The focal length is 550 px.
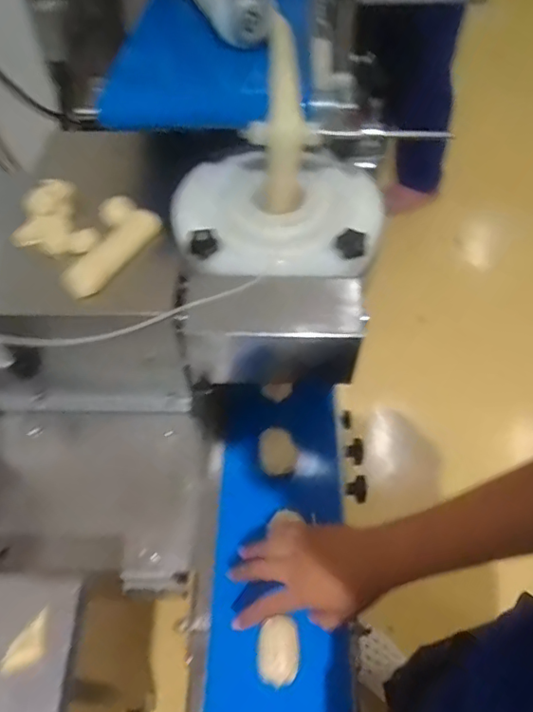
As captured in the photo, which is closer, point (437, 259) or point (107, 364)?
point (107, 364)

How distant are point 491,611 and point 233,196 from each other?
0.938 metres

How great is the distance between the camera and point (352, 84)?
0.729 meters

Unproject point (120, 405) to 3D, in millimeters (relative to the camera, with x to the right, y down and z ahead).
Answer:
(-212, 73, 805)

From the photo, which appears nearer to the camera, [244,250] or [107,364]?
[244,250]

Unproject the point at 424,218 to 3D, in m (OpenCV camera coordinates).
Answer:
(0.605, -0.525, 2.119)

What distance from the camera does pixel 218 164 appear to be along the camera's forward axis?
0.746 meters

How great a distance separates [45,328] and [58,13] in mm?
554

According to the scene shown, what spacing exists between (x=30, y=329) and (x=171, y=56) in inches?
17.00

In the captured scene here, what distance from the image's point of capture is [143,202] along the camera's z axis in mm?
845

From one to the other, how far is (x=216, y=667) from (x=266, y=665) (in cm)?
5.6

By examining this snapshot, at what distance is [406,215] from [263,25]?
157.4 centimetres

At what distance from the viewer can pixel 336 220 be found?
696 millimetres

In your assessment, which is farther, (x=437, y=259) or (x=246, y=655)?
(x=437, y=259)

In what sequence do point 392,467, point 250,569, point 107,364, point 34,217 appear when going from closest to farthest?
point 250,569 → point 34,217 → point 107,364 → point 392,467

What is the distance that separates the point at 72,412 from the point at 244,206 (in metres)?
0.385

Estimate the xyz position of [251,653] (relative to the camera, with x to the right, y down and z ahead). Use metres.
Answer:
(-0.016, 0.315, 0.585)

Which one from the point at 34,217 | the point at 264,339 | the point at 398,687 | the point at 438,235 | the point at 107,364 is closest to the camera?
the point at 264,339

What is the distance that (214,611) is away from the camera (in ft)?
2.036

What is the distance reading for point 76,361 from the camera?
76.1 centimetres

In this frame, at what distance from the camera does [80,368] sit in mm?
767

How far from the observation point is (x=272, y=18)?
0.692 meters

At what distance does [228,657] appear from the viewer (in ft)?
1.926
